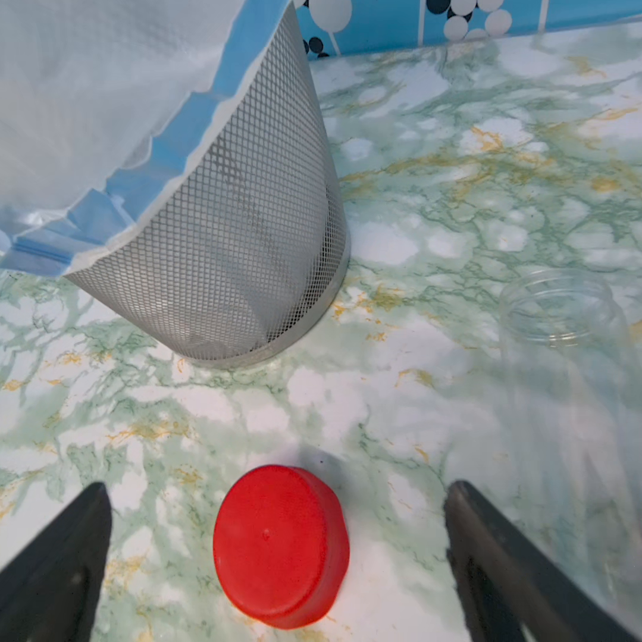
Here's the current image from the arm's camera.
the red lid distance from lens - 200 millimeters
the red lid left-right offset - 5 millimeters right
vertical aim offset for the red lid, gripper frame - 115 millimeters down
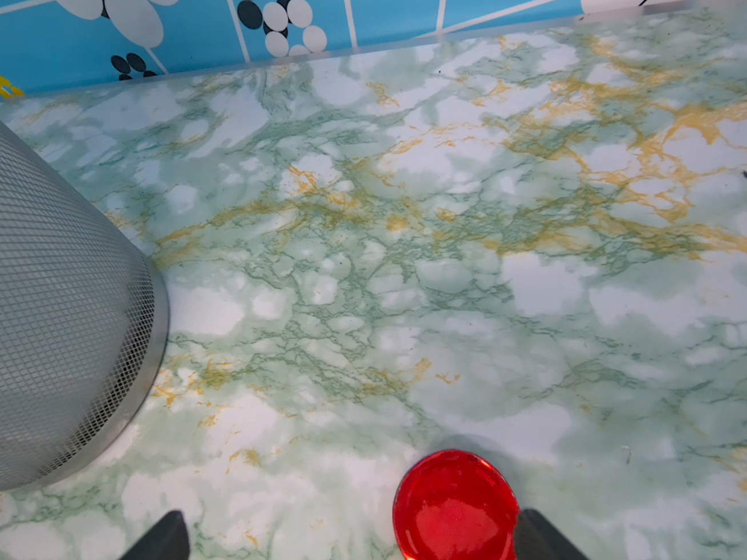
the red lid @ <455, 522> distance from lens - 188 millimeters
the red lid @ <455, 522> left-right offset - 55 millimeters right
